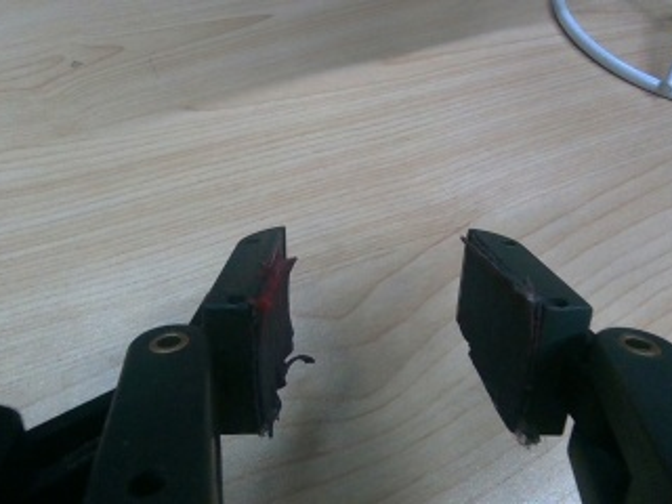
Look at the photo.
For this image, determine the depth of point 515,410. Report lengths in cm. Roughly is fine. 8 cm
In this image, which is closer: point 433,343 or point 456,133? Point 433,343
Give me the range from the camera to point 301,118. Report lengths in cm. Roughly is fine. 19 cm
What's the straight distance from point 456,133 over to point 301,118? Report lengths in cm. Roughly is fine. 6 cm
